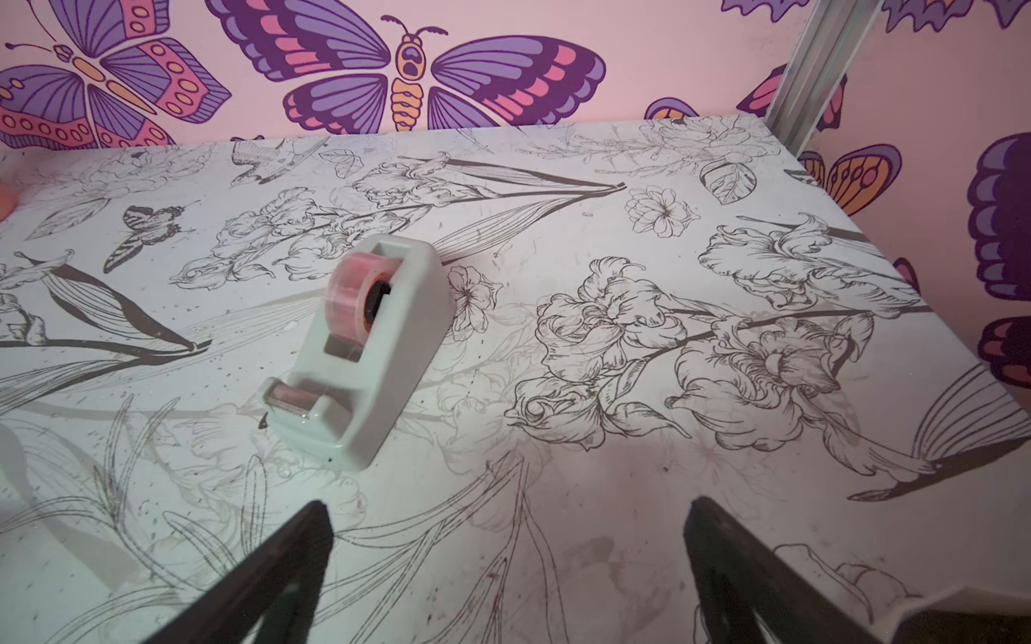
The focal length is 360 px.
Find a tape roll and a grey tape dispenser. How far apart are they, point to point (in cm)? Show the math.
Tape roll: at (363, 273), depth ≈ 17.6 cm
Grey tape dispenser: at (320, 403), depth ≈ 15.6 cm
Offset in the image plane ≈ 5.5 cm
Depth offset = 17.6 − 15.6 = 2.0 cm
Straight-line distance = √(offset in the image plane² + depth offset²) = √(5.5² + 2.0²) = 5.9 cm
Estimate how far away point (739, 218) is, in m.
0.28
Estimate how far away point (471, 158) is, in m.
0.36
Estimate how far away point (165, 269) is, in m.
0.29
